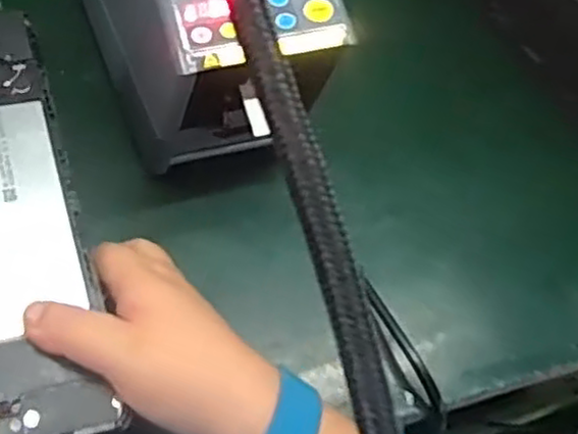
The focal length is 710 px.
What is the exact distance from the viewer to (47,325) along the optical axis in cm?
28.5

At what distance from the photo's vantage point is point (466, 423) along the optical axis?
1.070m

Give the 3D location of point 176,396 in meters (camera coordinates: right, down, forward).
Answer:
(-0.045, 0.070, 0.283)

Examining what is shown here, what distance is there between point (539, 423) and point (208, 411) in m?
0.904

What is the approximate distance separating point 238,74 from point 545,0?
0.294 meters

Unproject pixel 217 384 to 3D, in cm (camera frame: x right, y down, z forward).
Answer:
(-3.0, 6.5, 28.8)

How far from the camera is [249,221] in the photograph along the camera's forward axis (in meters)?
0.473

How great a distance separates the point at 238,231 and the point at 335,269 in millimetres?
378

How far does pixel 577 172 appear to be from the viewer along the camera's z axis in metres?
0.595

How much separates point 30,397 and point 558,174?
44.5 centimetres

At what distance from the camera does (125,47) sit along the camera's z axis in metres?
0.455

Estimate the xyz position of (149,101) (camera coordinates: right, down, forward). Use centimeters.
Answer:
(-8.6, -7.0, 42.5)

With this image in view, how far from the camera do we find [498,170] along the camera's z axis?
603 mm

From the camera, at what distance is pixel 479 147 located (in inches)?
24.11

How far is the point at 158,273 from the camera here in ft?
1.046

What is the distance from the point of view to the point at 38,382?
28.4 cm
